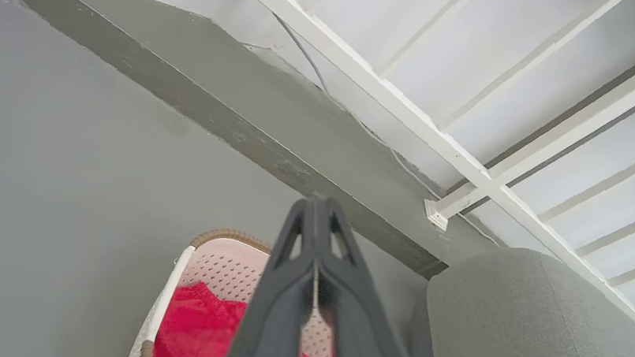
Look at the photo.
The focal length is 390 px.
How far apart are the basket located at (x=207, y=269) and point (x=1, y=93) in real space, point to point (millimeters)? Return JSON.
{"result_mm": 377}
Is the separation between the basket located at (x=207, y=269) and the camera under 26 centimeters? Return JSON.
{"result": false}
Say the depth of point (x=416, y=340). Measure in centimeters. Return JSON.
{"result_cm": 70.5}
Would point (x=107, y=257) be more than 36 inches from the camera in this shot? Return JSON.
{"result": false}
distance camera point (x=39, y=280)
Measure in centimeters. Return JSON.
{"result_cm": 41.4}
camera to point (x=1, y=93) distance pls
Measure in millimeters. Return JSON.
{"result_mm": 507}
